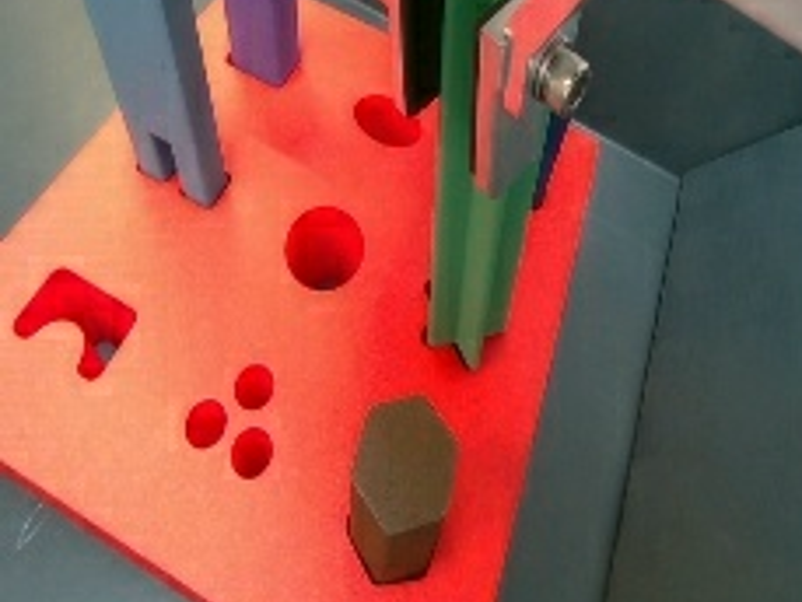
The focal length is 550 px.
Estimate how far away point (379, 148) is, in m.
0.281
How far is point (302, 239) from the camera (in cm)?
26.5
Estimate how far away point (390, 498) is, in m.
0.154
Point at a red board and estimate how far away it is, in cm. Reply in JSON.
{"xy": [190, 299], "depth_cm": 23.0}
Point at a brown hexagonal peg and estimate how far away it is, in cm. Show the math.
Pixel: (404, 477)
Opposite edges: (351, 490), (450, 490)
Size in the image = 450 - 351 = 99 px
True size ≈ 2.8 cm
Distance from the camera = focal length * true size / size in the image = 550 * 2.8 / 99 = 15.6 cm
